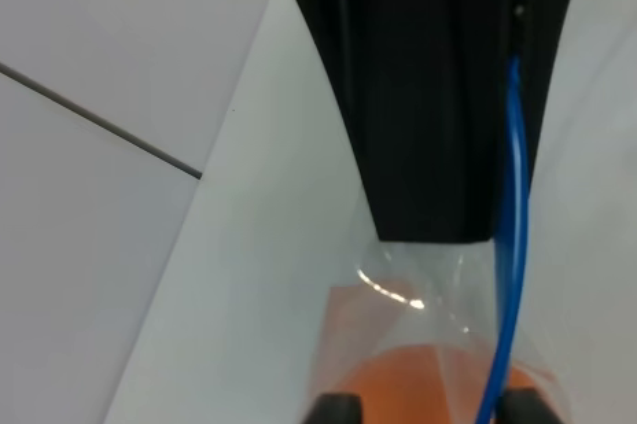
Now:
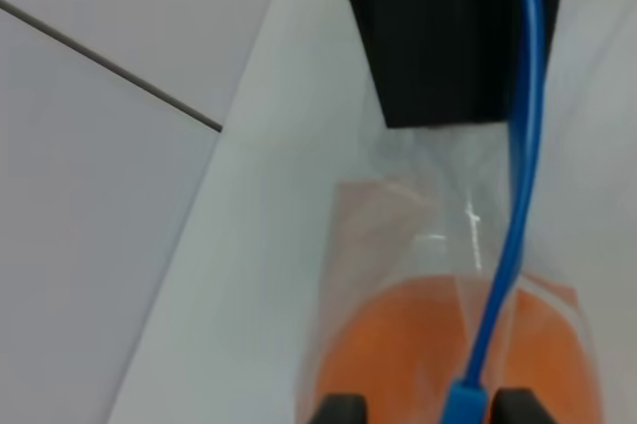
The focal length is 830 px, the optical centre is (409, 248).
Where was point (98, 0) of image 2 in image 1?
[80, 54]
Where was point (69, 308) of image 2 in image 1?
[46, 357]
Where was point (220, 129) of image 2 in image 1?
[199, 176]
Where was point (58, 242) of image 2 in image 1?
[36, 292]
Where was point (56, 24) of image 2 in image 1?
[38, 77]
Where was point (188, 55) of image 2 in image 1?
[168, 105]
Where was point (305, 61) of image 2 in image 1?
[284, 111]
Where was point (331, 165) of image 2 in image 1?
[310, 216]
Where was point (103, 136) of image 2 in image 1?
[83, 186]
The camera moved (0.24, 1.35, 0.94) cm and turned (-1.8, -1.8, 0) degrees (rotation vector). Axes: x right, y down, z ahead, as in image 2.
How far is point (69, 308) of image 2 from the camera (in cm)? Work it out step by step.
In image 1: (46, 357)
Lens distortion: small
Corrected for the turn = (46, 357) rotated by (1.8, 1.8, 0) degrees = (78, 329)
Shift in y = 329 - 308 = 21 px
Pixels from centre = 329 - 248 = 81 px
Depth = (focal length * move down - pixels from centre * move ahead) / shift = (830 * 1.35 - 81 * 0.94) / 21 = (1120.5 - 76.14) / 21 = 1044.36 / 21 = 49.7 cm
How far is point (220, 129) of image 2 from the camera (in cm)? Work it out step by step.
In image 1: (199, 176)
Lens distortion: small
Corrected for the turn = (199, 176) rotated by (1.8, 1.8, 0) degrees = (226, 150)
Shift in y = 150 - 129 = 21 px
Pixels from centre = 150 - 248 = -98 px
Depth = (focal length * move down - pixels from centre * move ahead) / shift = (830 * 1.35 - (-98) * 0.94) / 21 = (1120.5 - (-92.12)) / 21 = 1212.62 / 21 = 57.7 cm
